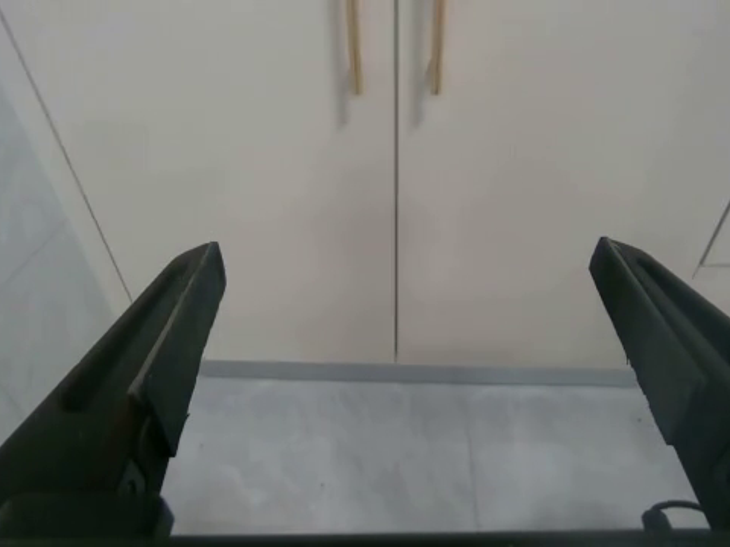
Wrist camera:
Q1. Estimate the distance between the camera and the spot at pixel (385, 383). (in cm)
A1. approximately 88.2 cm

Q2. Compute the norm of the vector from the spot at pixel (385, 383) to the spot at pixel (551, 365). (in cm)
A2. approximately 28.7 cm

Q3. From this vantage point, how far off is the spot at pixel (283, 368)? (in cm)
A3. approximately 87.7 cm

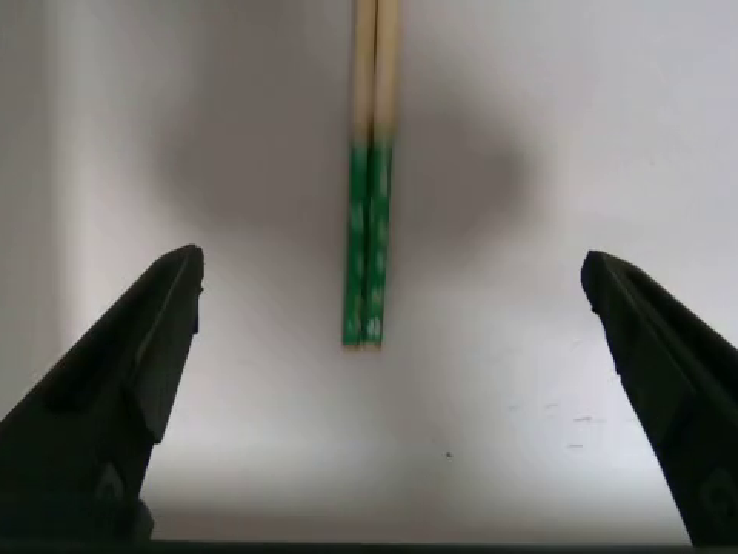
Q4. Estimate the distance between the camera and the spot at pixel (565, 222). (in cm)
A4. approximately 18.2 cm

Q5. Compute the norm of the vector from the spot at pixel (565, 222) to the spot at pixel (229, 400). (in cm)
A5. approximately 14.4 cm

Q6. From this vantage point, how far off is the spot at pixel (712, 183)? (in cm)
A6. approximately 17.8 cm

